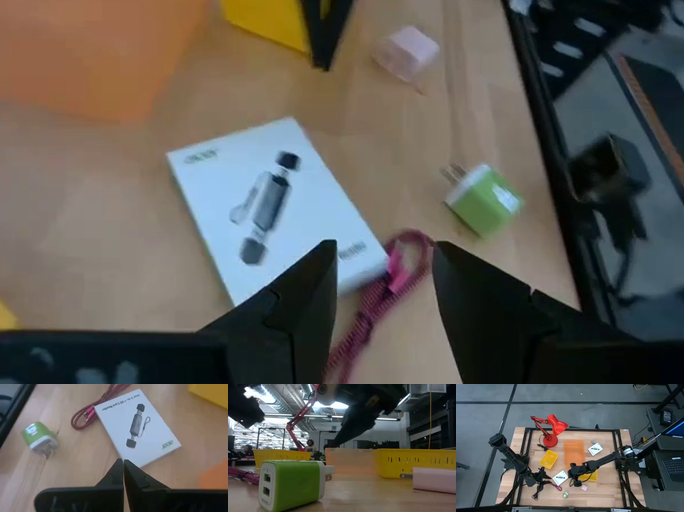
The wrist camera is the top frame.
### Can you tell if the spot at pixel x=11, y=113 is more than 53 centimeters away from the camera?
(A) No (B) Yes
A

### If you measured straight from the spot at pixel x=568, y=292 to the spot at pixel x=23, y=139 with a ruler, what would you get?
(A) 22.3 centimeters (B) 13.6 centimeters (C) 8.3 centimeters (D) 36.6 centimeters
D

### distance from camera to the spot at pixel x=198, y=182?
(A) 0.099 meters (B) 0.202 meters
B

